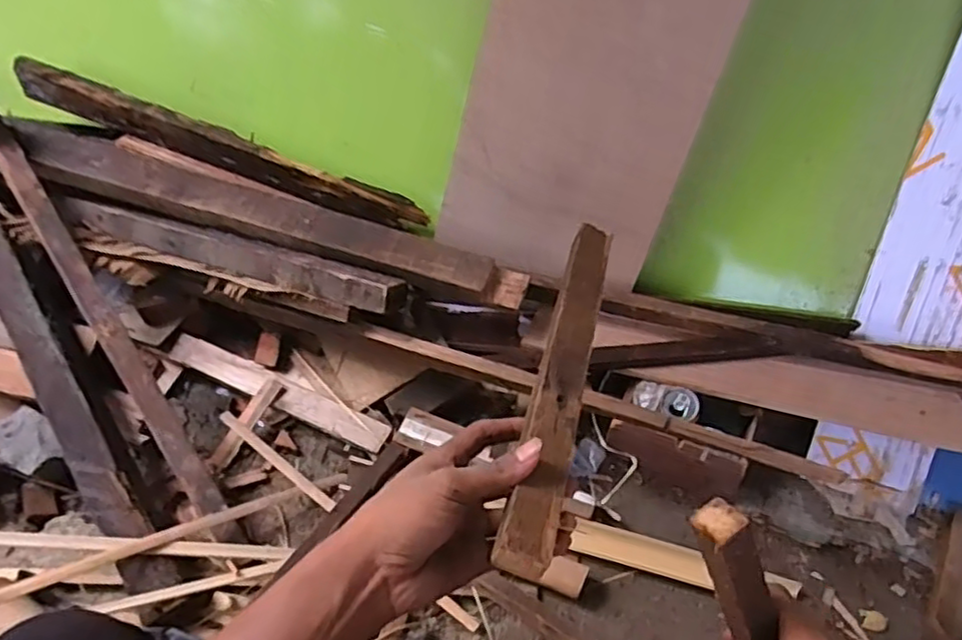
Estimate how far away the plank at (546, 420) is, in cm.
48.8
